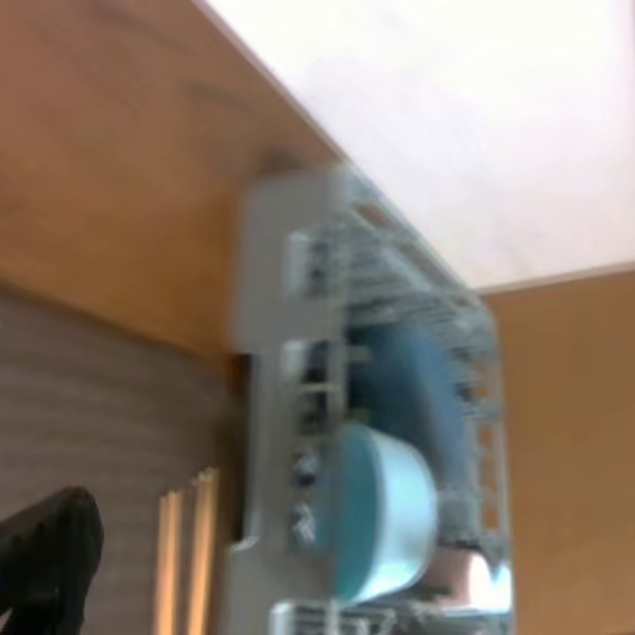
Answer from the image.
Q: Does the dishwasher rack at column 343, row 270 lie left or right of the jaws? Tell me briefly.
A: Easy: left.
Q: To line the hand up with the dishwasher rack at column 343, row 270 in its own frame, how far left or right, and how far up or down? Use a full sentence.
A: Move the gripper 1.1 inches to the left and 3.9 inches down.
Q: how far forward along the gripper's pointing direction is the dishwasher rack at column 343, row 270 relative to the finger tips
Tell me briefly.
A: The dishwasher rack at column 343, row 270 is 14.3 inches ahead.
